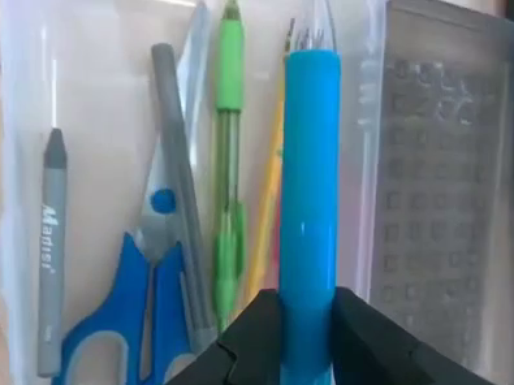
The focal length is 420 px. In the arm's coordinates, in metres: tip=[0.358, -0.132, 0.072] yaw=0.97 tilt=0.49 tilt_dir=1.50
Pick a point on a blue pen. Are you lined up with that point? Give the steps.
Blue pen: at (312, 180)
Spot straight below the gripper: (213, 260)
Offset right in the picture ≈ -0.004 m
Offset up in the picture ≈ 0.032 m
Picture right, in the arm's axes = (cos(yaw), sin(yaw)) = (cos(0.97), sin(0.97)) = (0.565, 0.825)
Picture up, in the arm's axes = (-sin(yaw), cos(yaw)) = (-0.825, 0.565)
Move = offset right × picture right + offset up × picture up = -0.004 × (0.565, 0.825) + 0.032 × (-0.825, 0.565) = (-0.029, 0.015) m
Goal = tip + move = (0.358, -0.132) + (-0.029, 0.015) = (0.329, -0.117) m
Length of the move = √((-0.029)² + 0.015²) = 0.033 m
Lined up (within 0.02 m)? 0.033 ≥ 0.02, so no
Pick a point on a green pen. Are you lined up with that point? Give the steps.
Green pen: at (229, 155)
Spot straight below the gripper: (213, 260)
Offset right in the picture ≈ 0.007 m
Offset up in the picture ≈ 0.043 m
Picture right, in the arm's axes = (cos(yaw), sin(yaw)) = (cos(0.97), sin(0.97)) = (0.565, 0.825)
Picture up, in the arm's axes = (-sin(yaw), cos(yaw)) = (-0.825, 0.565)
Move = offset right × picture right + offset up × picture up = 0.007 × (0.565, 0.825) + 0.043 × (-0.825, 0.565) = (-0.032, 0.030) m
Goal = tip + move = (0.358, -0.132) + (-0.032, 0.030) = (0.326, -0.102) m
Length of the move = √((-0.032)² + 0.030²) = 0.044 m
Lined up (within 0.02 m)? 0.044 ≥ 0.02, so no
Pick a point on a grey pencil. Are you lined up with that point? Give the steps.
Grey pencil: at (52, 243)
Spot straight below the gripper: (213, 260)
Offset right in the picture ≈ -0.060 m
Offset up in the picture ≈ 0.010 m
Picture right, in the arm's axes = (cos(yaw), sin(yaw)) = (cos(0.97), sin(0.97)) = (0.565, 0.825)
Picture up, in the arm's axes = (-sin(yaw), cos(yaw)) = (-0.825, 0.565)
Move = offset right × picture right + offset up × picture up = -0.060 × (0.565, 0.825) + 0.010 × (-0.825, 0.565) = (-0.042, -0.044) m
Goal = tip + move = (0.358, -0.132) + (-0.042, -0.044) = (0.316, -0.176) m
Length of the move = √((-0.042)² + (-0.044)²) = 0.061 m
Lined up (within 0.02 m)? 0.061 ≥ 0.02, so no
